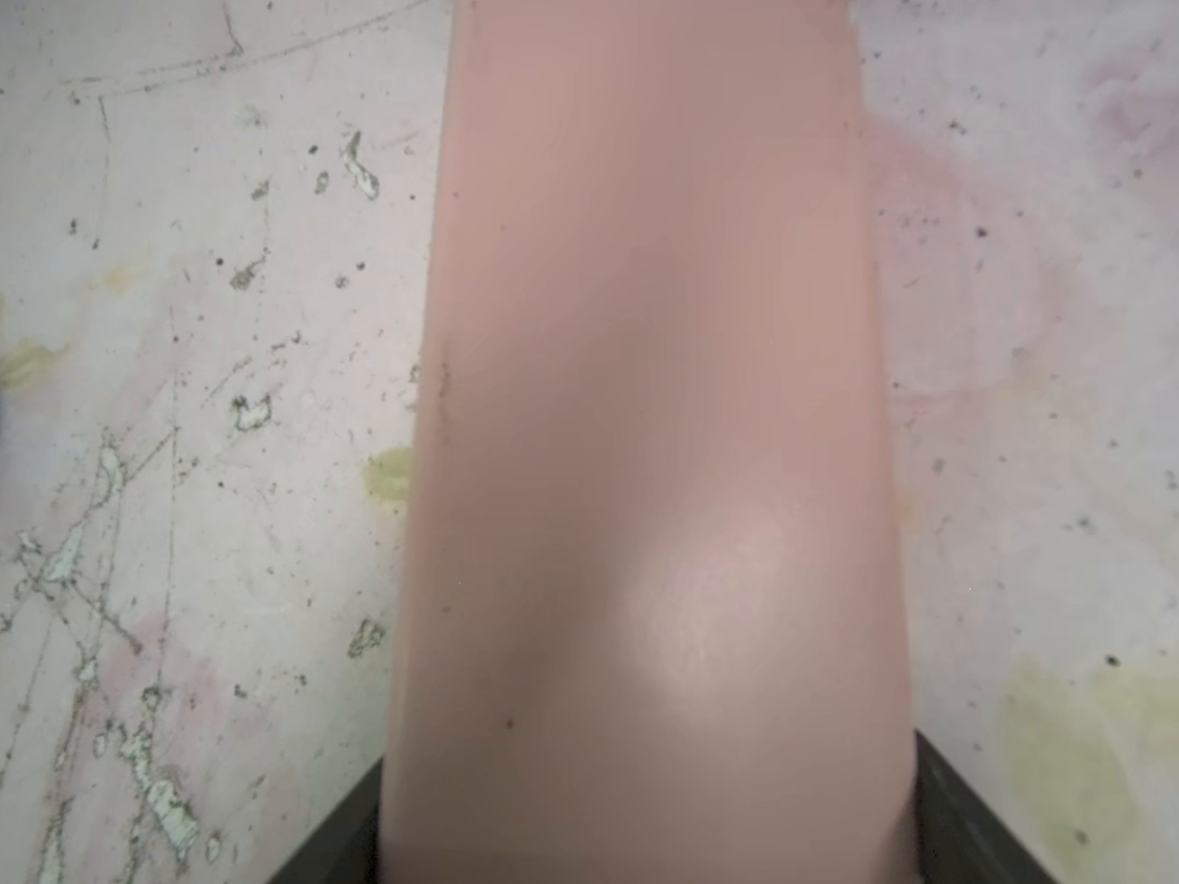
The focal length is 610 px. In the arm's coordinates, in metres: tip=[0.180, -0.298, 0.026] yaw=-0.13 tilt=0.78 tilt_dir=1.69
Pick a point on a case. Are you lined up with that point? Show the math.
Case: pixel (645, 348)
Going straight down, the gripper lands at: (679, 747)
Error right in the image ≈ 0.005 m (measured parallel to the ground, though from here the point appears left of the landing spot)
Error up in the image ≈ 0.057 m
Image right, in the arm's axes = (cos(yaw), sin(yaw)) = (cos(-0.13), sin(-0.13)) = (0.992, -0.130)
Image up, in the arm's axes = (-sin(yaw), cos(yaw)) = (0.130, 0.992)
Move = error right × image right + error up × image up = 0.005 × (0.992, -0.130) + 0.057 × (0.130, 0.992) = (0.012, 0.056) m
Target = tip + move = (0.180, -0.298) + (0.012, 0.056) = (0.192, -0.242) m
Length of the move = √(0.012² + 0.056²) = 0.057 m
Lined up (within 0.02 m)? 0.057 ≥ 0.02, so no
